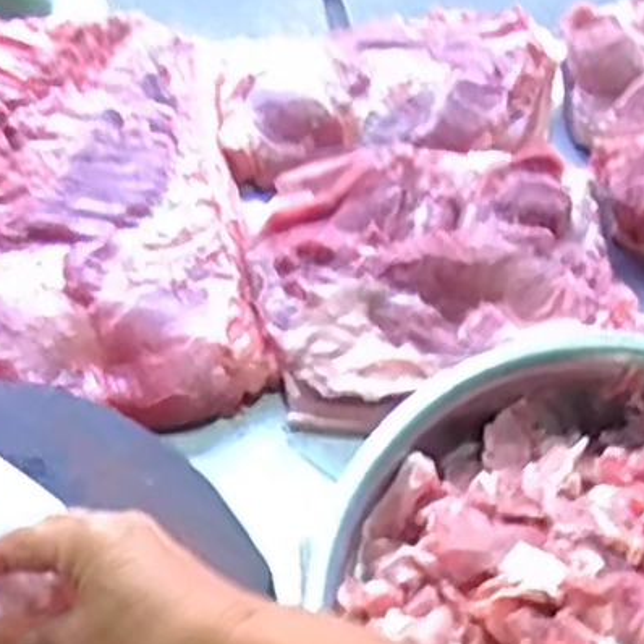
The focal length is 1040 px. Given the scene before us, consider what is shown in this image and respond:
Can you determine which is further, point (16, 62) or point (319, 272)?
point (16, 62)

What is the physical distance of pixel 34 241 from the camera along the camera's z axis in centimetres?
77.3

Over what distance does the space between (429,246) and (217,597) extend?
0.40 m

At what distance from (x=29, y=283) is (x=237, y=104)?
0.801ft

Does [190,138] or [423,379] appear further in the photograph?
[190,138]

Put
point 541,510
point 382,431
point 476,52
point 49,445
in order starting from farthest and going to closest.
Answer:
1. point 476,52
2. point 382,431
3. point 49,445
4. point 541,510

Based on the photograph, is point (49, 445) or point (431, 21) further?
point (431, 21)

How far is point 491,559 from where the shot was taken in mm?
532

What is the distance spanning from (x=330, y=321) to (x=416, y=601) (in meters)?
0.25

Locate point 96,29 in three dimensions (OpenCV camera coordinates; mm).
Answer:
(-192, -249, 893)

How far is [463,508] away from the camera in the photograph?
0.58m

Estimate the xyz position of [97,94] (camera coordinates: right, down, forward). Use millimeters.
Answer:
(-183, -185, 854)

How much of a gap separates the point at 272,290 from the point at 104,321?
124 mm

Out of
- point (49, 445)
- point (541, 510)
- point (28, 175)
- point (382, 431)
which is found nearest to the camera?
point (541, 510)

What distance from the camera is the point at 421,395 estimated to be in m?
0.70

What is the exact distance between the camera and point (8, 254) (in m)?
0.76

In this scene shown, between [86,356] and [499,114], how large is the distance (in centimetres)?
39.7

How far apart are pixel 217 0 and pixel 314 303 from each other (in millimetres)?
1650

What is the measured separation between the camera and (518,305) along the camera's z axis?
74.5cm

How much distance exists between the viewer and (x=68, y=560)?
1.409ft

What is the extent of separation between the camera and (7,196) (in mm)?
791

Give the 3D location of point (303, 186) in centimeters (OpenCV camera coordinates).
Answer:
(-1.4, -10.4, 80.3)

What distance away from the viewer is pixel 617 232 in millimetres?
850
